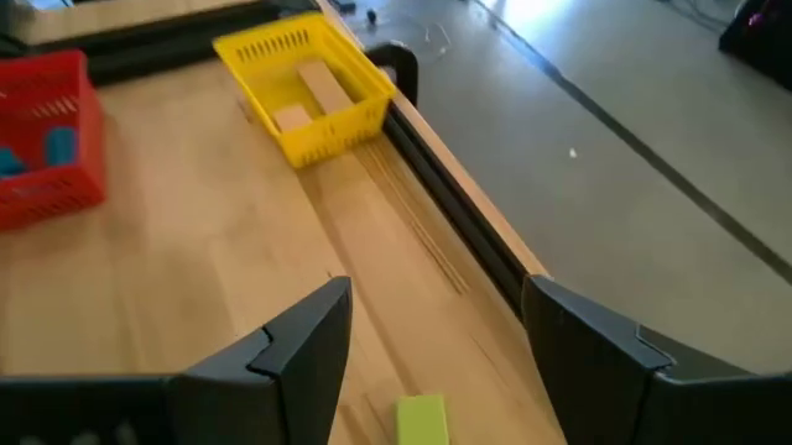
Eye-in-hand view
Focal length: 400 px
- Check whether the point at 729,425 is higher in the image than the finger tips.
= no
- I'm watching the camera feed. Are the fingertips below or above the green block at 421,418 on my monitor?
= above
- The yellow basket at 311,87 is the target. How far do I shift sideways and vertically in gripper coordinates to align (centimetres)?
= 10.4 left and 4.3 up
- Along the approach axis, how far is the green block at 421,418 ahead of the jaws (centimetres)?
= 8.8
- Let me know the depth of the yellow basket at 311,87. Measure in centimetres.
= 40.5
